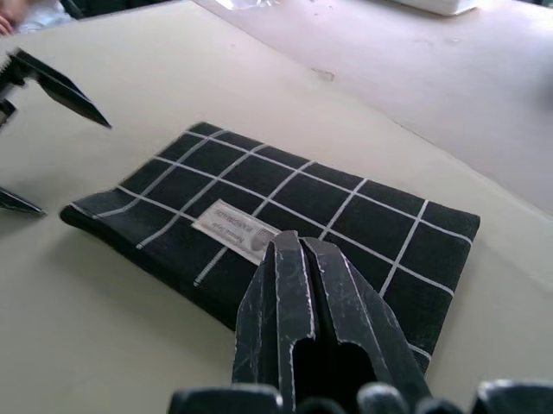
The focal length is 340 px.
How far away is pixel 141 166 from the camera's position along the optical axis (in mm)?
237

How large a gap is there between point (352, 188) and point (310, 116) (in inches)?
3.79

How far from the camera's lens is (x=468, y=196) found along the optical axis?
0.209 metres

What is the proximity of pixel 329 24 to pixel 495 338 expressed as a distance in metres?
0.409

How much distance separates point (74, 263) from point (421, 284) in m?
0.185

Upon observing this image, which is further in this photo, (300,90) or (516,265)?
(300,90)

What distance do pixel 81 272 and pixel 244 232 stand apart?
9.3cm

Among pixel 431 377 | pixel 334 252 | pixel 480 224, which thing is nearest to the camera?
pixel 334 252

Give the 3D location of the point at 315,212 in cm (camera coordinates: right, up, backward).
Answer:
(2.4, -0.3, -19.3)

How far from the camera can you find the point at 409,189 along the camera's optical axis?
0.701ft

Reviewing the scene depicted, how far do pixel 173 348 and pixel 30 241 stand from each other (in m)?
0.121

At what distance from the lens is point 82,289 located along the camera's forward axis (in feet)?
0.590

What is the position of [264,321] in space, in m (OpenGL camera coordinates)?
(-0.001, -0.020, -0.061)

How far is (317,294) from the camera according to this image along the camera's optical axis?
6.6cm

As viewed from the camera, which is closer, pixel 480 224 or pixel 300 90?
pixel 480 224

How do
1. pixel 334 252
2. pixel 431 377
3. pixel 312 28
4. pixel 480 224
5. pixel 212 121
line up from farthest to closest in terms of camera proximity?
1. pixel 312 28
2. pixel 212 121
3. pixel 480 224
4. pixel 431 377
5. pixel 334 252

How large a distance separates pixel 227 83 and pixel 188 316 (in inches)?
9.38

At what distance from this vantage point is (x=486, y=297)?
0.161 meters

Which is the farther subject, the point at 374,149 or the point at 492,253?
the point at 374,149

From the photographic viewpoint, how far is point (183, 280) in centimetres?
17.0

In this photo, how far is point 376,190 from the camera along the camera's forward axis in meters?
0.205

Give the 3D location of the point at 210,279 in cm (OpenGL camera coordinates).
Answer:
(-3.1, -3.6, -16.7)

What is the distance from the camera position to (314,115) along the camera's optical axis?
0.279 m
